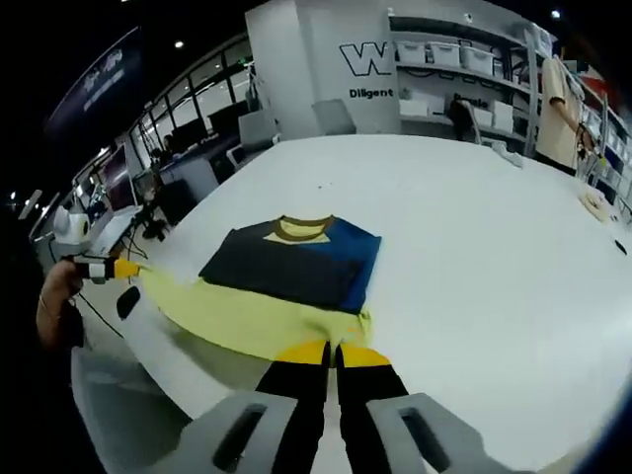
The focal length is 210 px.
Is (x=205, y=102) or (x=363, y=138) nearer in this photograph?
(x=363, y=138)

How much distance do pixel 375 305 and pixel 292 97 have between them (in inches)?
101.21

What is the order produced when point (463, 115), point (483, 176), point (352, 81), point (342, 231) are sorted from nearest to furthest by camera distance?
point (342, 231), point (483, 176), point (463, 115), point (352, 81)

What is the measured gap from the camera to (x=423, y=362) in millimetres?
205

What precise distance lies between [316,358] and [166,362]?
1.131 feet

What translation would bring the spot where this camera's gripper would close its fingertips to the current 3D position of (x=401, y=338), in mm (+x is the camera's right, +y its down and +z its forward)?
(82, 60, 108)

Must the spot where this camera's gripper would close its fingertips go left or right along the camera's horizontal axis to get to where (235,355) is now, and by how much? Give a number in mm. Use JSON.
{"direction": "left", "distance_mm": 144}

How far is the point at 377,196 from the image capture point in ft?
1.587

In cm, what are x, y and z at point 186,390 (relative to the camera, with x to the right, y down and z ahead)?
(-21.5, 21.7, 20.2)

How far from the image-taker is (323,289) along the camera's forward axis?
306 mm

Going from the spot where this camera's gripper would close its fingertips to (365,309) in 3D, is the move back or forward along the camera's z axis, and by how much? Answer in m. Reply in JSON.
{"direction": "forward", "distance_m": 0.147}

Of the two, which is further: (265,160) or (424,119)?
(424,119)

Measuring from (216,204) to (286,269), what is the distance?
0.446 meters

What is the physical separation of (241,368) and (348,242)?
27.2 cm

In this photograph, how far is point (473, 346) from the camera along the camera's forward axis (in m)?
0.200

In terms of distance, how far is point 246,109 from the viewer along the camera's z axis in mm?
2462

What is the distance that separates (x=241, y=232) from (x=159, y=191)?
2.466 metres

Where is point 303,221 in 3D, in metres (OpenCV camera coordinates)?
(-0.053, -0.055, 0.445)

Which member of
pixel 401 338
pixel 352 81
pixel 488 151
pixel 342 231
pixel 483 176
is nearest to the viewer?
pixel 401 338

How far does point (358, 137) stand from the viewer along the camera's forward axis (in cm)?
91.0

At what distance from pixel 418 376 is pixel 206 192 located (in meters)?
2.466

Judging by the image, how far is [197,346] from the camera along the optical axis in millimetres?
261

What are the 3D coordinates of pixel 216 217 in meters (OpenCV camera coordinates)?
(-0.331, -0.088, 0.549)

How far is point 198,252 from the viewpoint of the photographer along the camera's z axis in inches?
17.39

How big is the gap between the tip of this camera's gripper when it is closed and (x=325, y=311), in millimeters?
157

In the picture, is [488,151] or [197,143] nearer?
[488,151]

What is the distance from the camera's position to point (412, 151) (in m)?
0.690
